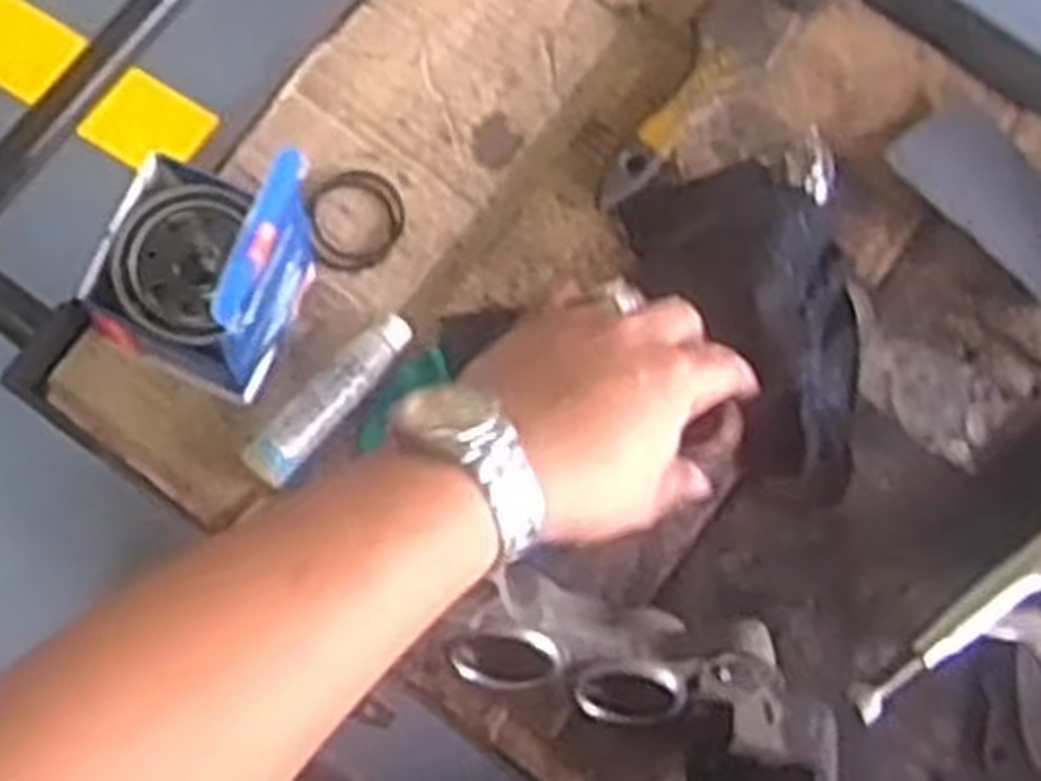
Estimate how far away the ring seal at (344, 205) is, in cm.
73.2
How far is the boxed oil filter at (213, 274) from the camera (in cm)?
62.9
